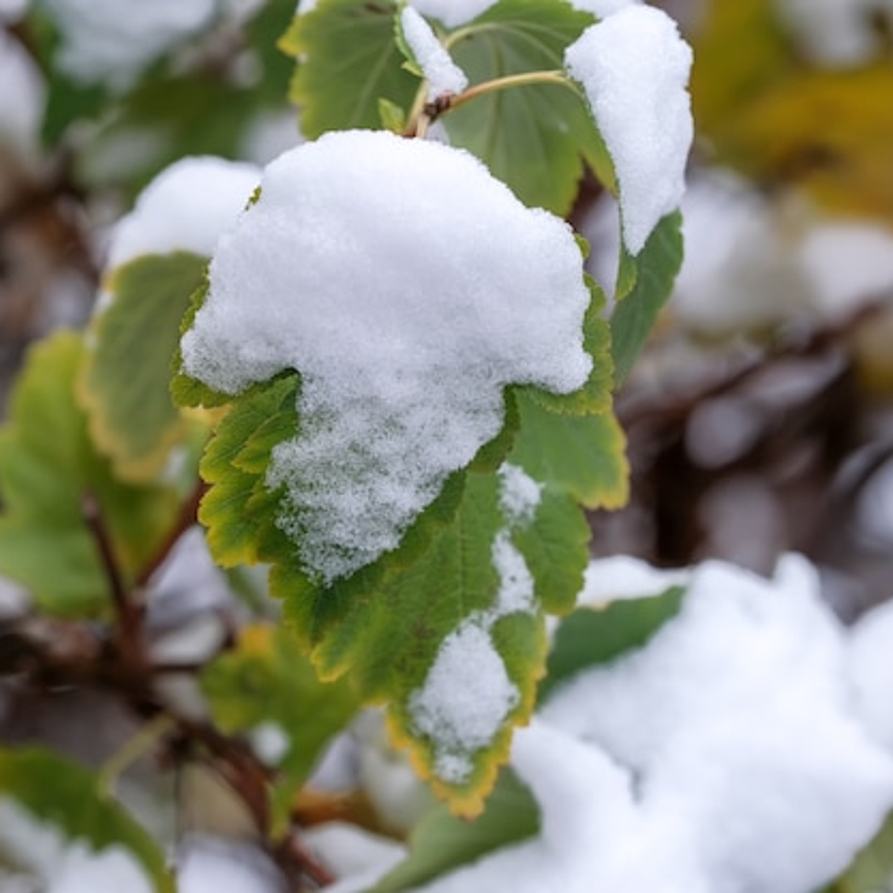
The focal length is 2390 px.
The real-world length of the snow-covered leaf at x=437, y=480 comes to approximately 5.9 centimeters.
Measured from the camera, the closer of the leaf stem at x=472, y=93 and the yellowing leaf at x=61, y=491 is the leaf stem.
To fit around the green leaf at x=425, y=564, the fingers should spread 4.6 centimeters.
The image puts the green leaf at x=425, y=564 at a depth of 22.9 centimeters.
